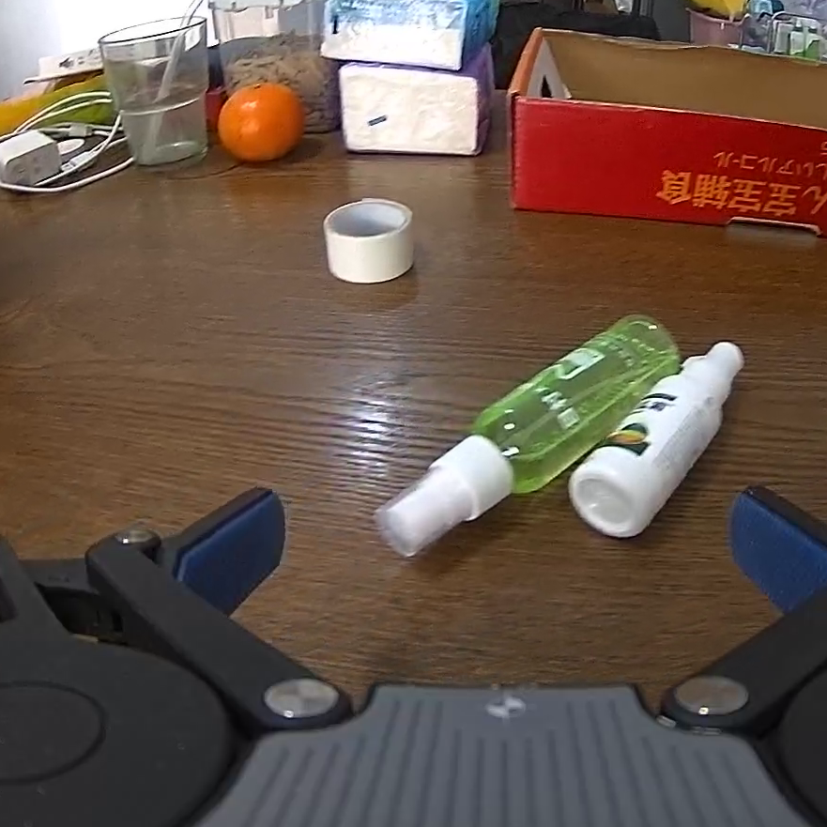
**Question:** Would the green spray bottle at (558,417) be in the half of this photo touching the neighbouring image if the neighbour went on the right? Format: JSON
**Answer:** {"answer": "yes"}

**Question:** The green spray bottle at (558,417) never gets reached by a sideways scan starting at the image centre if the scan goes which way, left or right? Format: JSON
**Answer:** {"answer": "left"}

